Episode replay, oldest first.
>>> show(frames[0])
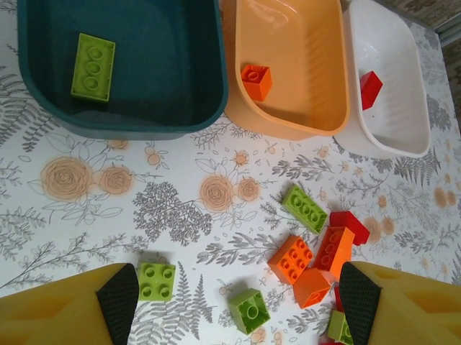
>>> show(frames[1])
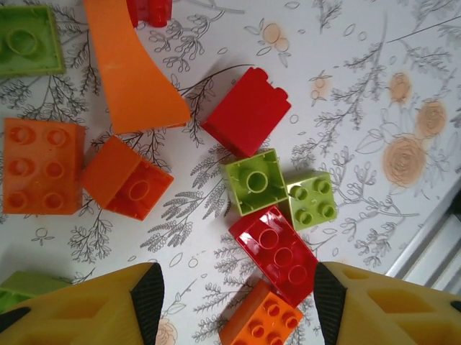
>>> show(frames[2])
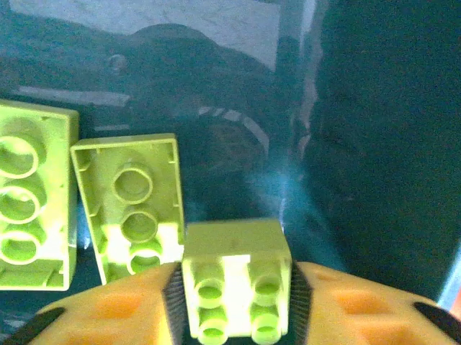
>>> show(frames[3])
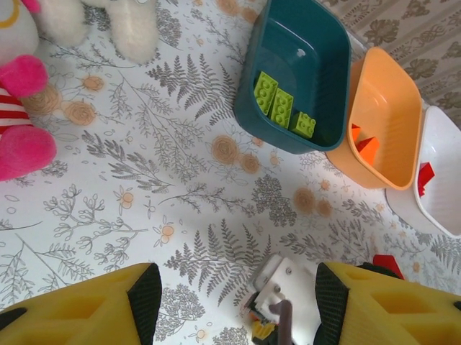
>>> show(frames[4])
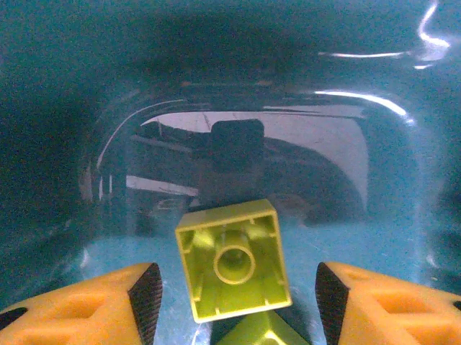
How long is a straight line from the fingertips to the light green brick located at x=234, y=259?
0.5 centimeters
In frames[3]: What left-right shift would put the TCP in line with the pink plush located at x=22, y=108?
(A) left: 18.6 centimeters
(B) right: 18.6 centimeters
(A)
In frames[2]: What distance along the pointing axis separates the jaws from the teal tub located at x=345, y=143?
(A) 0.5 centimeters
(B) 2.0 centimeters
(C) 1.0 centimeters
(B)
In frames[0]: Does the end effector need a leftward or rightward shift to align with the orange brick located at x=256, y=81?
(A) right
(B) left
(A)
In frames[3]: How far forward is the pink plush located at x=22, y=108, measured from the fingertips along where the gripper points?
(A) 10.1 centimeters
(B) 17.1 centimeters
(B)
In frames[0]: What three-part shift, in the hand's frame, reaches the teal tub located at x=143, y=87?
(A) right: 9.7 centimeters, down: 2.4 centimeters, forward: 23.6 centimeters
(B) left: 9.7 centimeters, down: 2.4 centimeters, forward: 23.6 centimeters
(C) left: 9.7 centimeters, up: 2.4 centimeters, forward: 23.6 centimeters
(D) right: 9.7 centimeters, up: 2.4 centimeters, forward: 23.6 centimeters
(C)
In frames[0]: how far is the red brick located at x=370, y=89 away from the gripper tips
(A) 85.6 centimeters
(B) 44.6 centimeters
(B)
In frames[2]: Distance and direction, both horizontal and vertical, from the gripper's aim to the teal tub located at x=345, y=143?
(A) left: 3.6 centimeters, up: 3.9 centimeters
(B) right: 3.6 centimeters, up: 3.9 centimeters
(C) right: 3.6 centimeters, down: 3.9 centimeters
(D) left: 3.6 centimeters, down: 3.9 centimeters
(B)
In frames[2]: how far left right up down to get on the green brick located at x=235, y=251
left: 0.1 centimeters, up: 1.5 centimeters
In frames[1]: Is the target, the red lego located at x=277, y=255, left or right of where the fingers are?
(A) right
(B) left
(A)
